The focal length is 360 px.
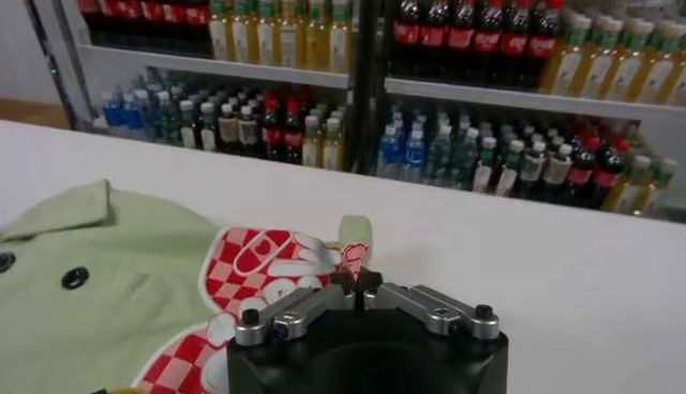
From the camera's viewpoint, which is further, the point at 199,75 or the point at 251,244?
the point at 199,75

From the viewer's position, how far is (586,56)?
3.033ft

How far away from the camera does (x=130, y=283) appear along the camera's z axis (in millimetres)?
235

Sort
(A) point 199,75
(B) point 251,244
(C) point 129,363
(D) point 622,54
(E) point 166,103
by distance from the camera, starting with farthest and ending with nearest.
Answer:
(A) point 199,75 > (E) point 166,103 > (D) point 622,54 > (B) point 251,244 > (C) point 129,363

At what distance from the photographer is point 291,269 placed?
0.807 feet

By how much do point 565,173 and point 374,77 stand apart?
638mm

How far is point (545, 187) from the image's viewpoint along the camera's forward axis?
109.7cm

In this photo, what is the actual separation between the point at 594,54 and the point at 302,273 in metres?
1.04

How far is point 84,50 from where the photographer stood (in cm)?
114.1

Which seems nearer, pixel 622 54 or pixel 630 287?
pixel 630 287

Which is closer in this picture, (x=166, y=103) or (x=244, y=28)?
(x=244, y=28)

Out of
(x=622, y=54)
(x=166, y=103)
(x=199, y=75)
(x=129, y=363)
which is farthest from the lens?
(x=199, y=75)

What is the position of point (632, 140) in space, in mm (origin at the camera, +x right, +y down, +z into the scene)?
(894, -189, 1101)

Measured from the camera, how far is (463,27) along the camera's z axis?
95.1 centimetres

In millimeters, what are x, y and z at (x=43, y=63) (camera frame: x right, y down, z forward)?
(-1624, -736, 1886)

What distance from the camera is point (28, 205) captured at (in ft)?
1.00

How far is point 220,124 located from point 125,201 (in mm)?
964

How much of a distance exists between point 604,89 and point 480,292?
989 mm

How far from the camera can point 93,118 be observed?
6.604 feet

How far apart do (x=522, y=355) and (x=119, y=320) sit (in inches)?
9.77

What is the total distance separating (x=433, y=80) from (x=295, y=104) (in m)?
0.43

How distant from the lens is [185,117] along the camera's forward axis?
1.21 m

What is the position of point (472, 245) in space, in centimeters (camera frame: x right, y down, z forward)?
(10.6, 3.8, 30.1)
